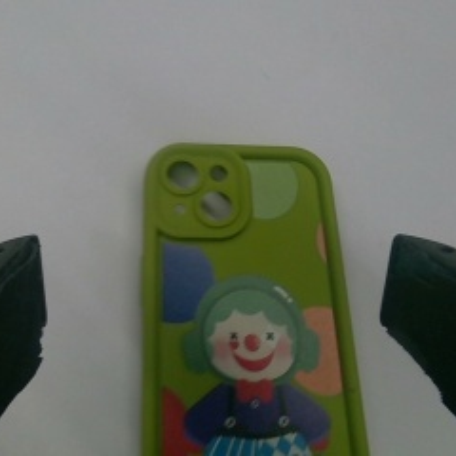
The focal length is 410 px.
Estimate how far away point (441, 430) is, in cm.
15.1
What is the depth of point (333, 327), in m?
0.149
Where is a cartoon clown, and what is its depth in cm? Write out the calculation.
Position in the image: (251, 341)
Edge pixels: (189, 365), (316, 365)
Apparent size = 316 - 189 = 127 px
Physical size ≈ 4.5 cm
Distance from the camera = focal length · physical size / apparent size = 410 · 4.5 / 127 = 14.5 cm
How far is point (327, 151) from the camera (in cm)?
18.5
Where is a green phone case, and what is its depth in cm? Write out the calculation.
Position in the image: (251, 375)
Edge pixels: (145, 300), (346, 300)
Apparent size = 346 - 145 = 201 px
Physical size ≈ 7.4 cm
Distance from the camera = focal length · physical size / apparent size = 410 · 7.4 / 201 = 15.1 cm
